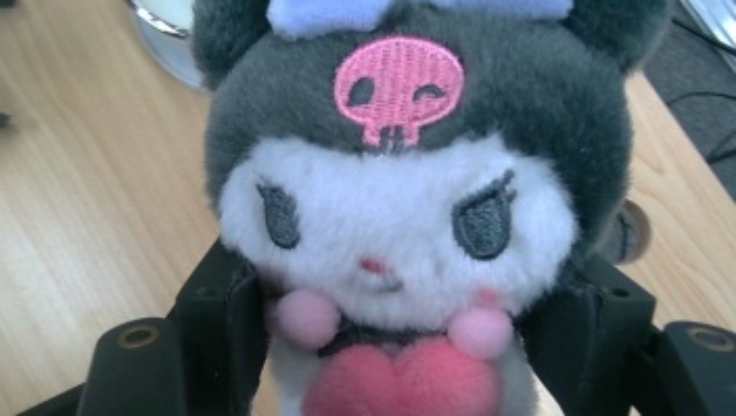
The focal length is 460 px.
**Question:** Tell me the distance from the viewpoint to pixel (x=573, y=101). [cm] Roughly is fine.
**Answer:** The camera is 7 centimetres from pixel (x=573, y=101).

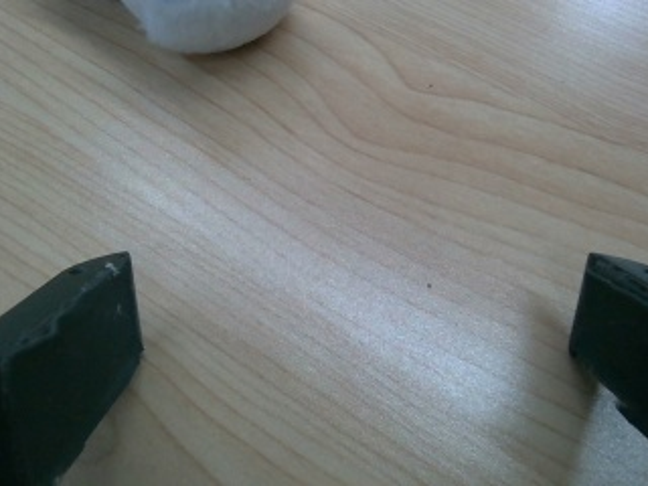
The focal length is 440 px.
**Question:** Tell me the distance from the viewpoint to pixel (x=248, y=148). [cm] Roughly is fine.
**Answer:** The camera is 12 centimetres from pixel (x=248, y=148).

